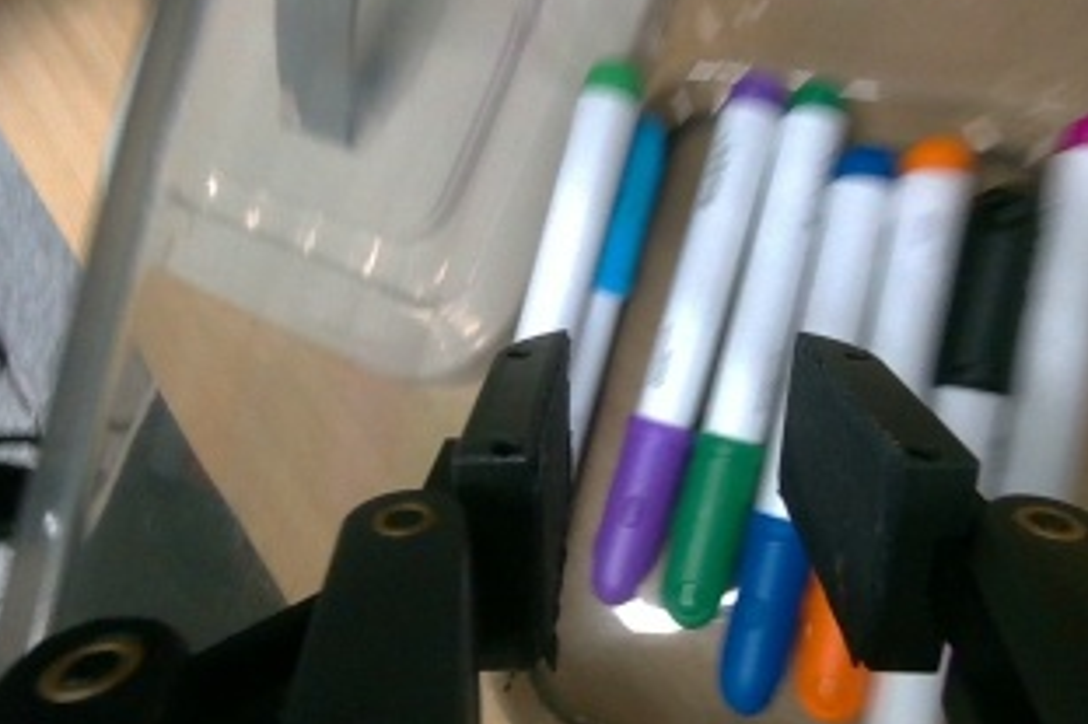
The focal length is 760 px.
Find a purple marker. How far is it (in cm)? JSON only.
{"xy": [659, 431], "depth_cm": 18.6}
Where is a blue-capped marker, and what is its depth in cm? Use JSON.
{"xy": [855, 201], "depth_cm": 17.8}
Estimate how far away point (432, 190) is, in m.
0.22
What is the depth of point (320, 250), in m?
0.24
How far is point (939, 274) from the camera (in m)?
0.17
